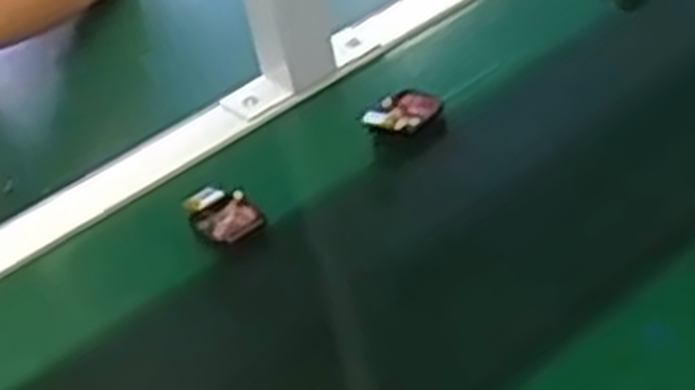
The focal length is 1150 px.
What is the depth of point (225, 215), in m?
0.69
